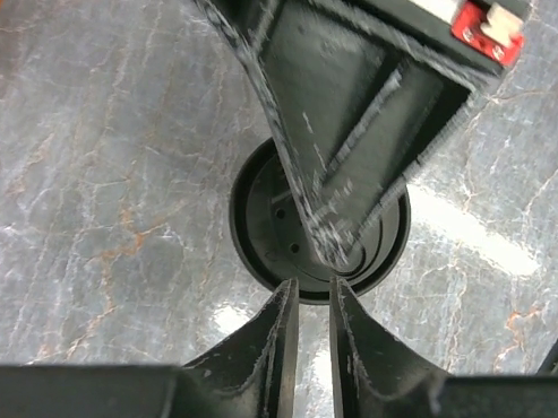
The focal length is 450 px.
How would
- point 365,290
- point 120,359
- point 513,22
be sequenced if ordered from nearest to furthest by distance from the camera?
point 513,22 < point 365,290 < point 120,359

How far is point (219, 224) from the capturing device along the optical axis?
306 mm

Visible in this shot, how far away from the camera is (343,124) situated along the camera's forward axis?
0.13 metres

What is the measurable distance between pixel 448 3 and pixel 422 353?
10.23 inches

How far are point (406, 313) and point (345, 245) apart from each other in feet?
0.59

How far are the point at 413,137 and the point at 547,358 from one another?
0.27 meters

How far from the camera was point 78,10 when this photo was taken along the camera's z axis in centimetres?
30.7

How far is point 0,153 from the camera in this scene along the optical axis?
306mm

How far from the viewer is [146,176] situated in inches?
12.06

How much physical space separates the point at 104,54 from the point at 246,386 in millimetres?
295

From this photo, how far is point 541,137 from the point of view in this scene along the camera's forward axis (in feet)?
1.01

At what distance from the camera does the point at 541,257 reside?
0.31m

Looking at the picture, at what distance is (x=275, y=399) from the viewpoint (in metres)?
0.09

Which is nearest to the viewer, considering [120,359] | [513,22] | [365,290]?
[513,22]

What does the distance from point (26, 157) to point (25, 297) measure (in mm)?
93

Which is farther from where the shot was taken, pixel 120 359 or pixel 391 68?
pixel 120 359

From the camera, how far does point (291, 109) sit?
4.97 inches

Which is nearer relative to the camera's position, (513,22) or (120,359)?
(513,22)

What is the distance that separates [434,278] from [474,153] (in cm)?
9.4

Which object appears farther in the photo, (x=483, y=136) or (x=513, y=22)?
(x=483, y=136)

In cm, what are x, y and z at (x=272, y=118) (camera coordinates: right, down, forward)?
(-0.2, -2.4, 12.2)

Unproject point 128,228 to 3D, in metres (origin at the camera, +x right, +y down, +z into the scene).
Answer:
(-0.100, 0.014, 0.306)

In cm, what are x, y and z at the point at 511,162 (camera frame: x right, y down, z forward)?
(16.7, -3.4, 30.7)
